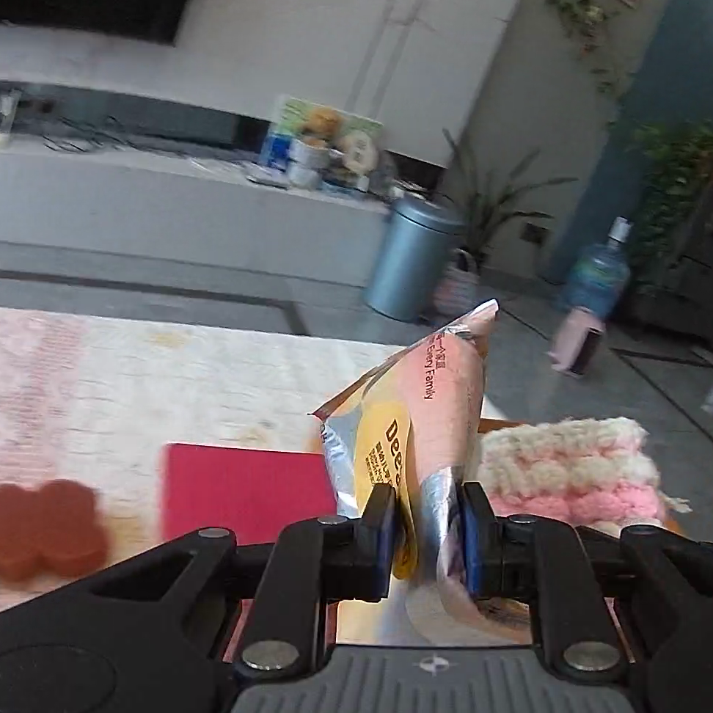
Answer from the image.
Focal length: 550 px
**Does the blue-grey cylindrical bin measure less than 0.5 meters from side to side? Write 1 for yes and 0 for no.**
1

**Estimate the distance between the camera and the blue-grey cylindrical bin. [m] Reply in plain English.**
Seen from the camera, the blue-grey cylindrical bin lies at a depth of 1.76 meters.

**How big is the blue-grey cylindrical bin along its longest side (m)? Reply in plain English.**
The real-world length of the blue-grey cylindrical bin comes to approximately 0.41 meters.

